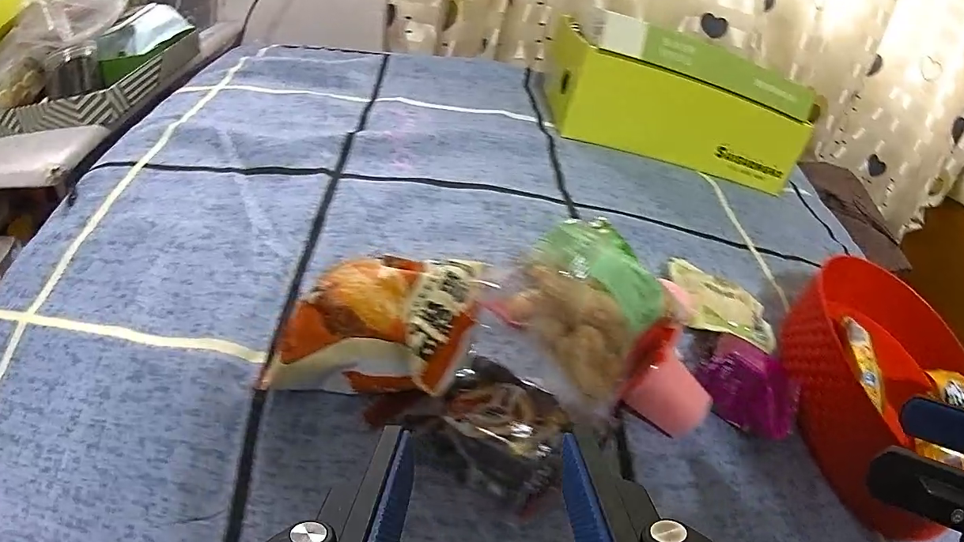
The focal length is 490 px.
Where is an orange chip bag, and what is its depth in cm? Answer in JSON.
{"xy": [387, 324], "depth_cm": 17.7}
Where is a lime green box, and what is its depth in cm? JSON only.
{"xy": [610, 99], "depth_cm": 40.2}
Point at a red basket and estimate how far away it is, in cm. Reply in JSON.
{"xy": [843, 430], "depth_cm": 20.4}
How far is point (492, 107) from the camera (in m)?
0.434
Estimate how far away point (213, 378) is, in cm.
19.5
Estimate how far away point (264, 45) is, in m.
0.491
